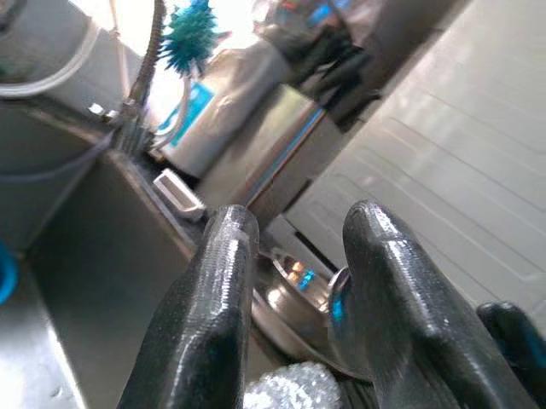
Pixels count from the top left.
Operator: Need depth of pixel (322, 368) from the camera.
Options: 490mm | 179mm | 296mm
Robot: 296mm
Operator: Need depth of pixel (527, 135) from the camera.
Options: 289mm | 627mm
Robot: 627mm
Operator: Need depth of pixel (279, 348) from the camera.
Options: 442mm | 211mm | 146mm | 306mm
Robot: 306mm
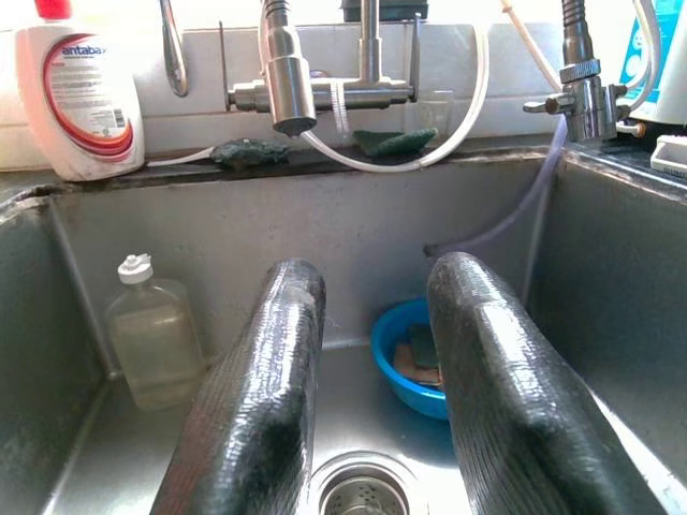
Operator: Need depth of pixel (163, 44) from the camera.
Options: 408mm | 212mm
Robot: 408mm
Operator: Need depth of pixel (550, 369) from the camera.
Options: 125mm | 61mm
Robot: 61mm
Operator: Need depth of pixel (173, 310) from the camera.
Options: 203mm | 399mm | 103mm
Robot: 399mm
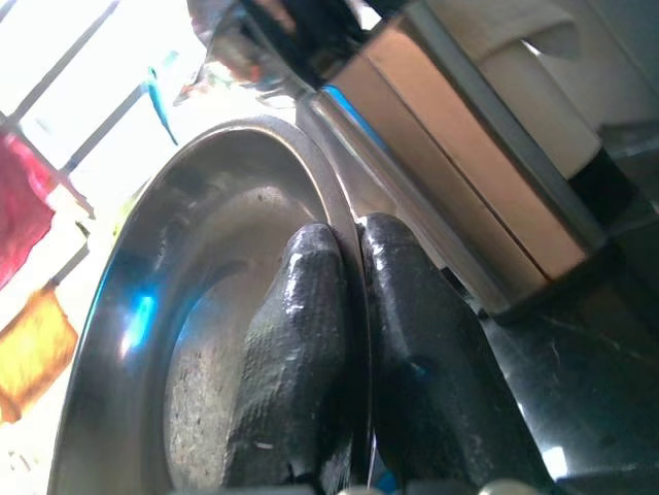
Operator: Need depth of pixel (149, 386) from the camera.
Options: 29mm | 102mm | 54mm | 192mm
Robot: 192mm
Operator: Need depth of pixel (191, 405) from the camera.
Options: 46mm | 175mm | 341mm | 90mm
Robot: 175mm
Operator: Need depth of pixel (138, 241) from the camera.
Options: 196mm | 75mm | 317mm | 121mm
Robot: 196mm
